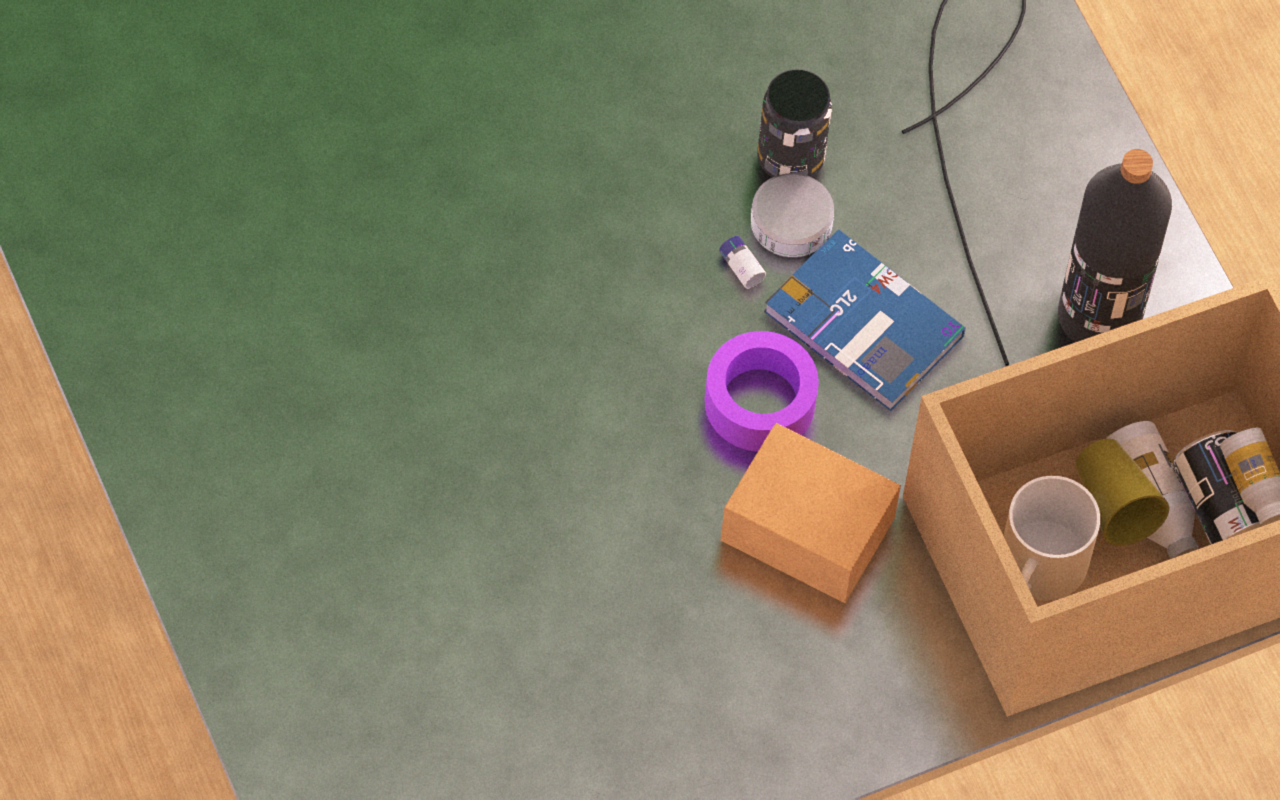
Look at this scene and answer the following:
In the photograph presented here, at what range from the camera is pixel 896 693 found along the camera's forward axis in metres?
4.968

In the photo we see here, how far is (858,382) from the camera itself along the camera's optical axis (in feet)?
16.806

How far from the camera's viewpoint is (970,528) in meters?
4.861

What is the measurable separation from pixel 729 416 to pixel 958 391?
280 mm

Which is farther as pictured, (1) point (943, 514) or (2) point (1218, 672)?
(2) point (1218, 672)

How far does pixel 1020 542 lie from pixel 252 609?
0.764 meters

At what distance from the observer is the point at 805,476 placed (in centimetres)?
498.9

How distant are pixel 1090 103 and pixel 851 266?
0.335 metres

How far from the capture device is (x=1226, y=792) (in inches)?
233.67

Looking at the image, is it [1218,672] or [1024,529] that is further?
[1218,672]

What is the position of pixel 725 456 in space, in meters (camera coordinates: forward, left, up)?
(5.082, -0.087, -0.057)

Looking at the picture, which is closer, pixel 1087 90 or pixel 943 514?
pixel 943 514

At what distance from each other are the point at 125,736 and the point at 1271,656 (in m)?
1.370

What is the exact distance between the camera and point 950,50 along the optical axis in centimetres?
531.3

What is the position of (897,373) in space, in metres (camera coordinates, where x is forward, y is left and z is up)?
(5.110, -0.262, 0.027)

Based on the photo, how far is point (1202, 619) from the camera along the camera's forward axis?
16.208 ft

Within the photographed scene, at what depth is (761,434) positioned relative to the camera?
5.052m
